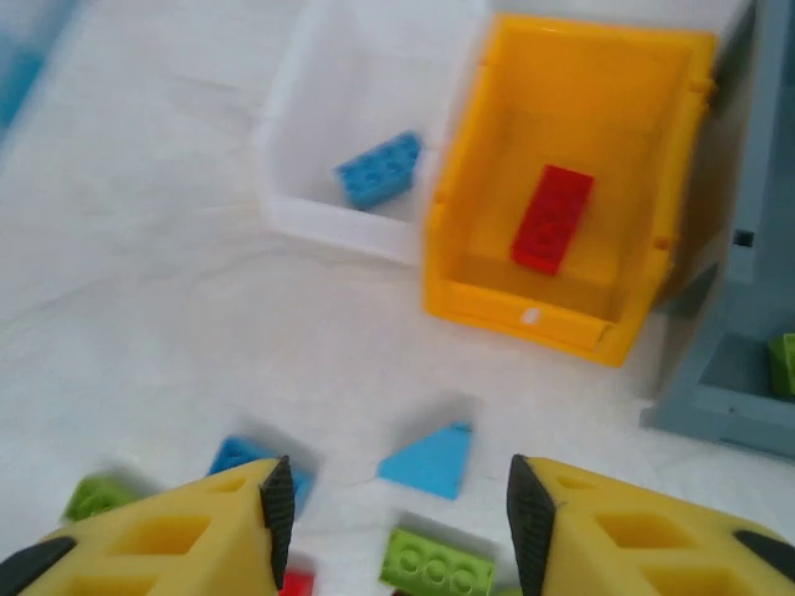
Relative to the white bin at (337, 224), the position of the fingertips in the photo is lower.
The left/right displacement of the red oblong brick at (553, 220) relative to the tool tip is 10.0 cm right.
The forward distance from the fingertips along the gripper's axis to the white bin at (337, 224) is 24.2 cm.
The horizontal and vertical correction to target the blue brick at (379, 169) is 1.2 cm left and 0.3 cm up.
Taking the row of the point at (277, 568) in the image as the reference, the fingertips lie above it.
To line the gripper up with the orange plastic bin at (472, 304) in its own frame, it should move 4.5 cm right and 5.7 cm down.
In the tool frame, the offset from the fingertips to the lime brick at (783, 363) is 20.6 cm right, 7.2 cm down and 14.9 cm forward.
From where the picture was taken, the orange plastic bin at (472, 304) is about 28.8 cm away.
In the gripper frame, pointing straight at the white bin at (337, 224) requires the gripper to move down.
